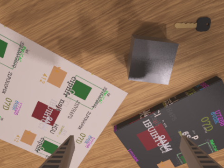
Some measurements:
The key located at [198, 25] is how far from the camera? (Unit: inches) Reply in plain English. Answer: Along the camera's viewing axis, the key located at [198, 25] is 8.8 in out.
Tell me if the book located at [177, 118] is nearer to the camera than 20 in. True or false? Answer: true
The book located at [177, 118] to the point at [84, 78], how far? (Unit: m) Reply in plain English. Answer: The Euclidean distance from the book located at [177, 118] to the point at [84, 78] measures 0.166 m.
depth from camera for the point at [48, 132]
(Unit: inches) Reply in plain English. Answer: The range from the camera to the point at [48, 132] is 12.2 in.
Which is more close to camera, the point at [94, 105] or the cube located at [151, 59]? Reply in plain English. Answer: Of the point at [94, 105] and the cube located at [151, 59], the lower depth value goes to the cube located at [151, 59].
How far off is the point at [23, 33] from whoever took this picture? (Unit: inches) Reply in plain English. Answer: In camera coordinates, the point at [23, 33] has a depth of 9.6 in.
